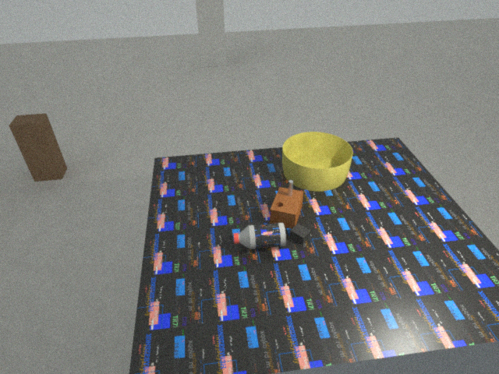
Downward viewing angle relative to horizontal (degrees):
38
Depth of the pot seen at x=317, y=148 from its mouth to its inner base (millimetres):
99
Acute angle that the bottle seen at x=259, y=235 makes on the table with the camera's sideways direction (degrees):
6
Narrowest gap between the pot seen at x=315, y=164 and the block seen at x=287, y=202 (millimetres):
83
